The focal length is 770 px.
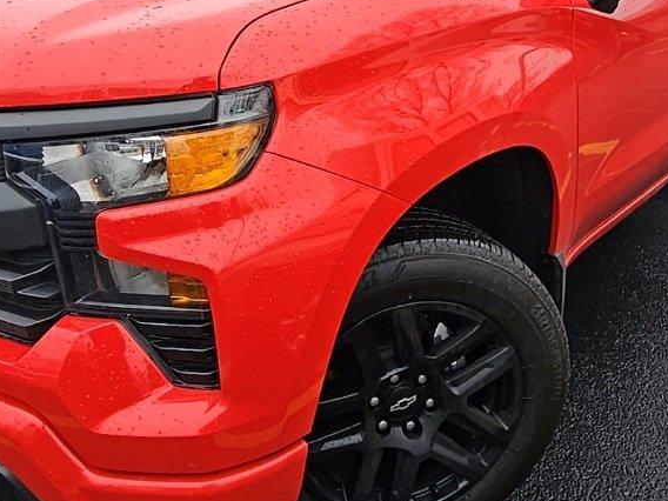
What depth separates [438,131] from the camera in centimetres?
154

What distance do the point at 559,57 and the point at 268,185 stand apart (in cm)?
98

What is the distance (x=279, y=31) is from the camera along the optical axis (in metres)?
1.32

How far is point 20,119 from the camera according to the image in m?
1.22

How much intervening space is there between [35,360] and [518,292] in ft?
3.38

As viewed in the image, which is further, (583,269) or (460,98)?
(583,269)

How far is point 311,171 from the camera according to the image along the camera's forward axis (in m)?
1.33

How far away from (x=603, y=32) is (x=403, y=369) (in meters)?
1.09

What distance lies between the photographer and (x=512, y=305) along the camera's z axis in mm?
1771

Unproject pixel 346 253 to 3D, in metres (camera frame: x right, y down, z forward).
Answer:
(0.02, 0.00, 1.40)

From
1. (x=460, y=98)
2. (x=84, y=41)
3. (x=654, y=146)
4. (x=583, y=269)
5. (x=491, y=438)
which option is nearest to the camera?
(x=84, y=41)

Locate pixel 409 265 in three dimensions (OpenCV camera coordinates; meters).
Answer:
(0.15, 0.03, 1.59)

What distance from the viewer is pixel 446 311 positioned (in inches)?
67.3

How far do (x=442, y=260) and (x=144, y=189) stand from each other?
68cm

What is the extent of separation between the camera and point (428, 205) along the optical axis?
76.4 inches

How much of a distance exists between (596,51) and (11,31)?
1488 millimetres

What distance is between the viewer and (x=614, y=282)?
3.34m

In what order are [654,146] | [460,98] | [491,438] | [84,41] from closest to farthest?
[84,41] → [460,98] → [491,438] → [654,146]

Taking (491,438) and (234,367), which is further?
(491,438)

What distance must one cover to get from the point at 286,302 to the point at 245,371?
0.44 feet

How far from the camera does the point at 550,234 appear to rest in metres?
2.08

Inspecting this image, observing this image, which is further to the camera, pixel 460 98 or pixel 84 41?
pixel 460 98

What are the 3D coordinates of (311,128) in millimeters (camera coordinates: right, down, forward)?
(-40, -213, 1329)
